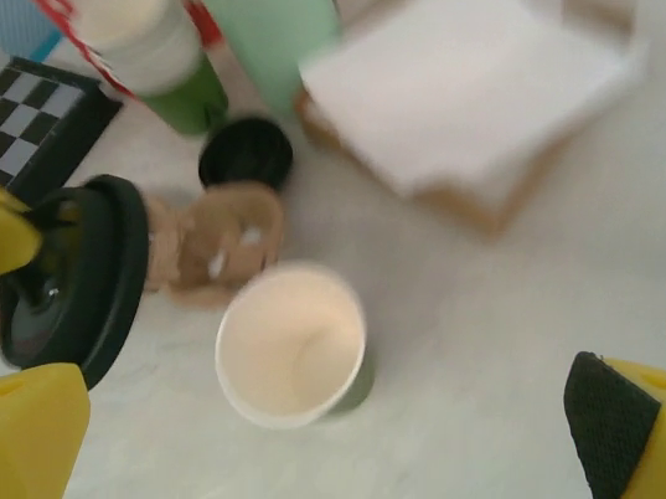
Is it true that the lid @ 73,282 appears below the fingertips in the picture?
no
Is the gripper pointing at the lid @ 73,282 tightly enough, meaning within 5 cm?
no
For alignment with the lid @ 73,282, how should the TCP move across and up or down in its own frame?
8.8 cm left, 2.7 cm down
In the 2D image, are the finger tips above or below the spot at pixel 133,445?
above
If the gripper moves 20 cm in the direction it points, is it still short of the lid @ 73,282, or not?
no
